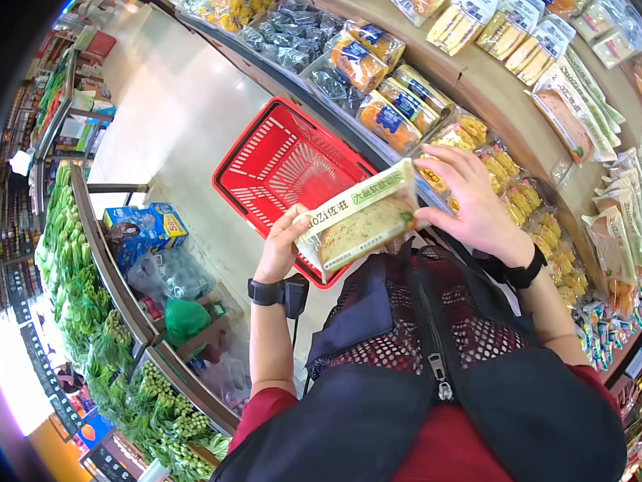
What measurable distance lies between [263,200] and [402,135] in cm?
51.3

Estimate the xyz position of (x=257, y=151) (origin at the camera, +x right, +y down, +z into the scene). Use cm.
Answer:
(-20.9, -28.4, 73.7)

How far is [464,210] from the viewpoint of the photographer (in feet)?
0.760

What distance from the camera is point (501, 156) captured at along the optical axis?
1.301 ft

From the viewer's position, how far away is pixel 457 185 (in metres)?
0.228

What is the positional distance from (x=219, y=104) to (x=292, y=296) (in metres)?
1.703

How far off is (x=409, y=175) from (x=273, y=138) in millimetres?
567

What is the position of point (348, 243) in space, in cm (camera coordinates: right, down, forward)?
(3.7, 0.4, 33.8)

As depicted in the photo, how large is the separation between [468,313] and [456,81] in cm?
42.2

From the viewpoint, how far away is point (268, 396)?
26.5 cm

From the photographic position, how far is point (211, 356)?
1.360 meters

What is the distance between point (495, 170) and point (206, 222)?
68.60 inches

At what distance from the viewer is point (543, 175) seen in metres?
0.304

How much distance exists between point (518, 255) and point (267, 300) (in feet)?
1.140

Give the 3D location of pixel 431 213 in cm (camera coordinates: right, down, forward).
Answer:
(12.5, -3.3, 25.9)

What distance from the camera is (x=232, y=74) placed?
1416 millimetres

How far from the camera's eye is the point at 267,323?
36.2 cm

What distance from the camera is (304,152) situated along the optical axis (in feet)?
2.860
